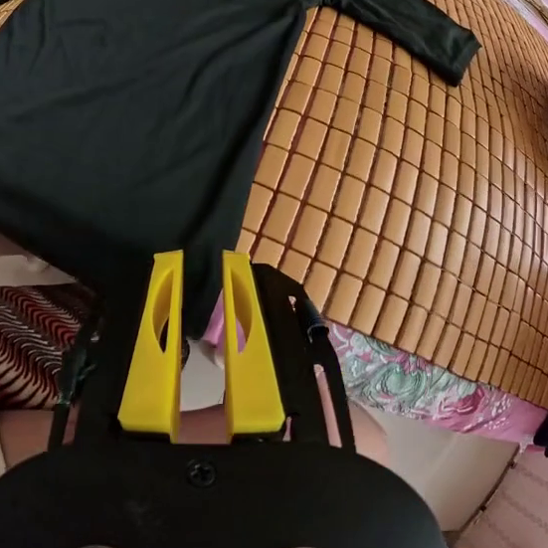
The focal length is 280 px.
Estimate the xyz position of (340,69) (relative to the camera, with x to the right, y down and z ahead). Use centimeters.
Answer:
(8.4, -21.5, 25.3)

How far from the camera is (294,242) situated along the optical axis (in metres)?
0.23

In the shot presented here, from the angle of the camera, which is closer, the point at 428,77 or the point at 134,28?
the point at 134,28

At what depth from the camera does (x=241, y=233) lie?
23.0cm

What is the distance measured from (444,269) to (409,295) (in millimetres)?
50

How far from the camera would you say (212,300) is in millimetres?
230

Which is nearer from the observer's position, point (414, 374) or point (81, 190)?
point (81, 190)

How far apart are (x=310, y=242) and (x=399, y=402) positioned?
196 mm

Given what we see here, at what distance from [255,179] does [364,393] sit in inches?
9.05

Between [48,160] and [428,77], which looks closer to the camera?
[48,160]

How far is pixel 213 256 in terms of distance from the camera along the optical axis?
0.742 ft

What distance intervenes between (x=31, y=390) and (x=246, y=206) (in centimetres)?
29.2

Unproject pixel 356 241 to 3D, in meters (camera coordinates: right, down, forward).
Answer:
(0.073, -0.028, 0.243)

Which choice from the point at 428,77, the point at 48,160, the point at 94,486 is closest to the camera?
the point at 94,486

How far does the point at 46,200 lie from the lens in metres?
0.21

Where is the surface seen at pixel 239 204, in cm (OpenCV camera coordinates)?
(-2.8, -5.9, 22.9)

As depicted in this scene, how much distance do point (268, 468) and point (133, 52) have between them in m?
0.37

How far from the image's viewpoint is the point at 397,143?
0.832 ft

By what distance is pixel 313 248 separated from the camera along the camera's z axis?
237 mm

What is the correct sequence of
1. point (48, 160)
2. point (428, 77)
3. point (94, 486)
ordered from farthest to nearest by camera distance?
1. point (428, 77)
2. point (48, 160)
3. point (94, 486)

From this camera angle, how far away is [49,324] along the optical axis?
31.8 cm

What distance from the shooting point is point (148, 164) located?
0.22m

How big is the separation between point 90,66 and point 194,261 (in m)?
0.27
